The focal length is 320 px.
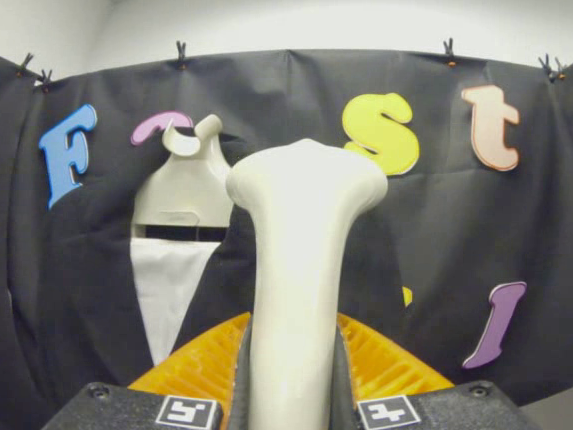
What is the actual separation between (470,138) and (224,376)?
83.5 cm

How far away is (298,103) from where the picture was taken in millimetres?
771

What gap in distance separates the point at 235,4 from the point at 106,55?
67.0cm

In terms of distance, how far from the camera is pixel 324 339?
113 millimetres

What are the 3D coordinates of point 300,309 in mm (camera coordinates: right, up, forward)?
(5, -41, 118)

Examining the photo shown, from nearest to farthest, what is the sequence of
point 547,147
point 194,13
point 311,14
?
point 547,147
point 311,14
point 194,13

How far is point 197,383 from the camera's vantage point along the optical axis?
0.087 m

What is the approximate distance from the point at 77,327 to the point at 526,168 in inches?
38.89

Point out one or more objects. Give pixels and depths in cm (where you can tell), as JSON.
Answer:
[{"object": "dark garment", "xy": [77, 261], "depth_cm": 25.9}, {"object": "cream garment steamer", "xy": [296, 302], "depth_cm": 11.9}, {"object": "white panel", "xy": [166, 291], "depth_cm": 27.0}, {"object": "pale hanger", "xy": [187, 188]}]

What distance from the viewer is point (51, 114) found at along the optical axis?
83.3 cm

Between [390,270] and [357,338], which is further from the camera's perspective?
[390,270]

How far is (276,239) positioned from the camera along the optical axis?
13.3 centimetres

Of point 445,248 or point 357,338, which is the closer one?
point 357,338

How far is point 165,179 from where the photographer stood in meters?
0.309

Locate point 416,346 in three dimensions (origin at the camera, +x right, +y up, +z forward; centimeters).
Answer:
(30.4, -36.9, 66.6)

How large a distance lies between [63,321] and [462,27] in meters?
1.295

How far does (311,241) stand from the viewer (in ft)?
0.431

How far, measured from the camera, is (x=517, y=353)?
2.169ft
